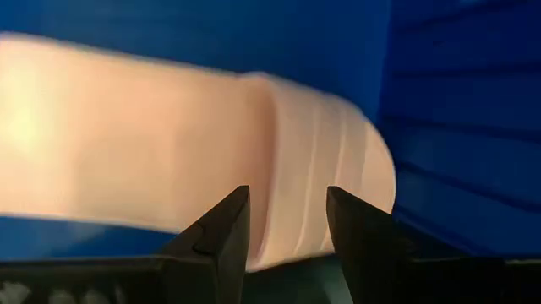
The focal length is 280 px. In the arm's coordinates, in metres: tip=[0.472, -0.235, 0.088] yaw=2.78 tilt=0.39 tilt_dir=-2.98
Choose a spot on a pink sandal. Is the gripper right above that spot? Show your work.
Pink sandal: pixel (287, 169)
Where the gripper would land: (278, 183)
Error right in the image ≈ 0.005 m
Error up in the image ≈ 0.005 m
Image right, in the arm's axes = (cos(yaw), sin(yaw)) = (cos(2.78), sin(2.78)) = (-0.935, 0.354)
Image up, in the arm's axes = (-sin(yaw), cos(yaw)) = (-0.354, -0.935)
Move = error right × image right + error up × image up = 0.005 × (-0.935, 0.354) + 0.005 × (-0.354, -0.935) = (-0.006, -0.003) m
Target = tip + move = (0.472, -0.235) + (-0.006, -0.003) = (0.466, -0.238) m
Length of the move = √((-0.006)² + (-0.003)²) = 0.007 m
Lined up (within 0.02 m)? 0.007 < 0.02, so yes
